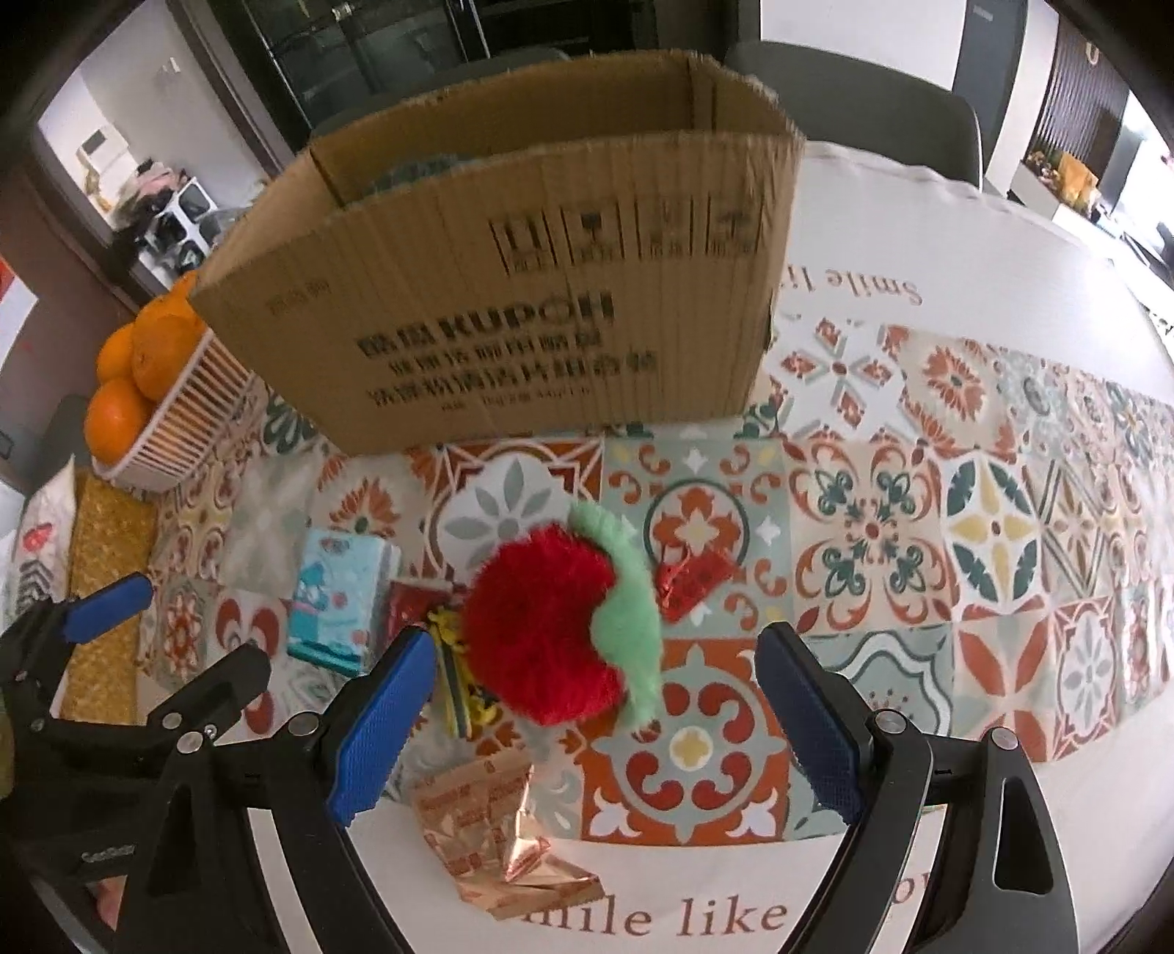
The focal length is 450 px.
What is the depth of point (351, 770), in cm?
6.4
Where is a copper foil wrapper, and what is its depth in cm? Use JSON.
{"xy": [500, 837], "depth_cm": 14.2}
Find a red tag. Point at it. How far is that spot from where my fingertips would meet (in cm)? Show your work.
Where the fingertips would meet: at (597, 629), depth ≈ 12.9 cm
Red tag: at (694, 580), depth ≈ 20.0 cm
Forward = object depth - fingertip depth = 20.0 - 12.9 = 7.1 cm
Right of the fingertips ≈ 4.4 cm
Down from the fingertips ≈ -0.2 cm
Total distance = √(forward² + right² + down²) = √(7.1² + 4.4² + (-0.2)²) = 8.4 cm
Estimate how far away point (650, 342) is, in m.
0.166
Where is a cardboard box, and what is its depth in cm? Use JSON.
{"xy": [529, 294], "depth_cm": 14.0}
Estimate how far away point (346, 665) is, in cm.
18.3
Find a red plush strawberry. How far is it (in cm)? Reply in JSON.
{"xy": [547, 632], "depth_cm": 14.3}
